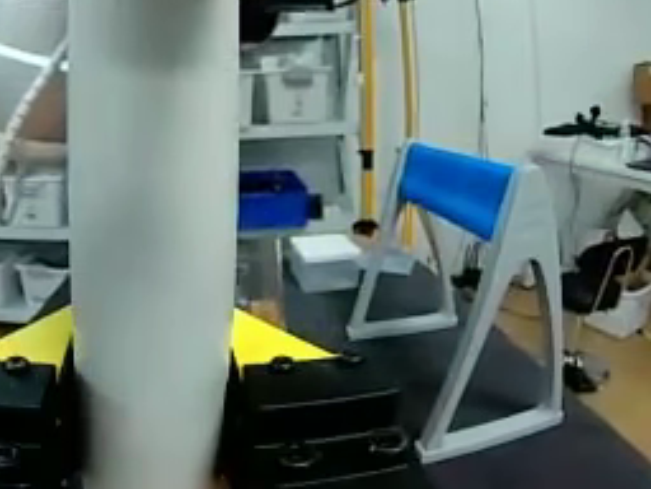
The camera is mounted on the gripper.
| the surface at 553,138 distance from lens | 2.53 m |
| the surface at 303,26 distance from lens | 2.08 m |
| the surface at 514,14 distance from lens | 2.81 m |
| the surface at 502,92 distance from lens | 2.90 m |
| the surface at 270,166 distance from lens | 2.74 m |
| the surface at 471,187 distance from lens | 0.52 m |
